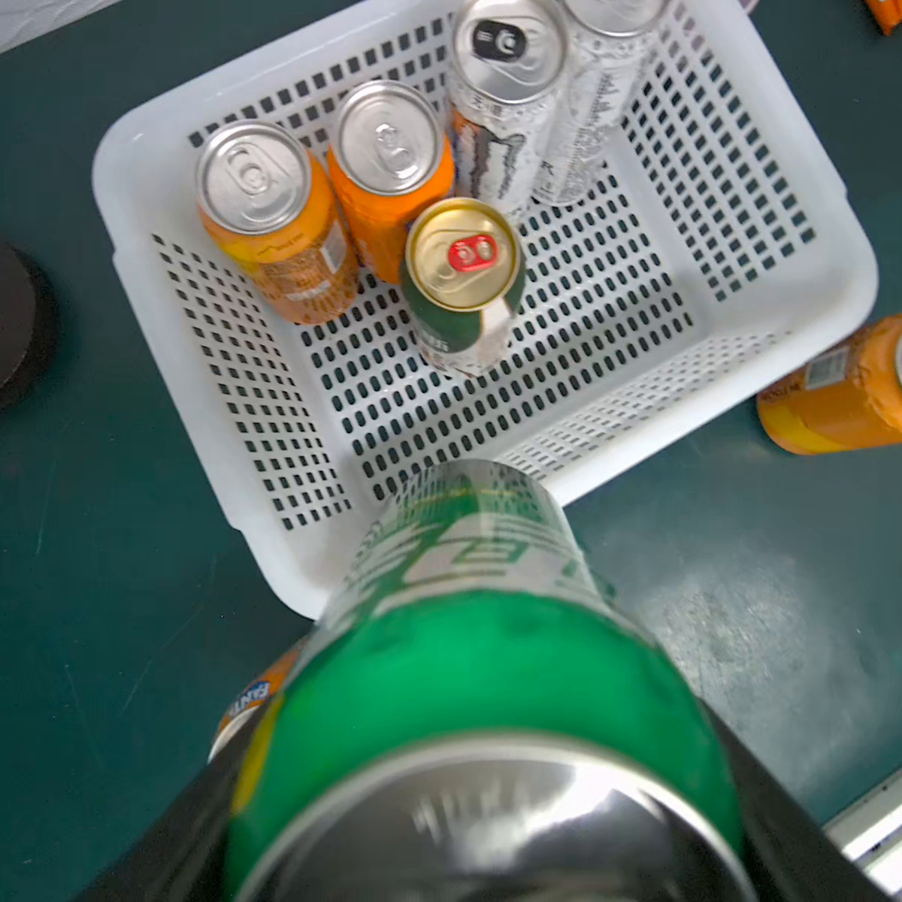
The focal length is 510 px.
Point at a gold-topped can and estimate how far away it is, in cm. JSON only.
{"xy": [464, 273], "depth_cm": 23.8}
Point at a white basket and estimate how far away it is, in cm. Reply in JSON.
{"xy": [705, 273], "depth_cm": 34.8}
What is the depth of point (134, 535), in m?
0.329
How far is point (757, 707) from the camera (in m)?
0.342
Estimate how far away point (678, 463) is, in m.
0.355
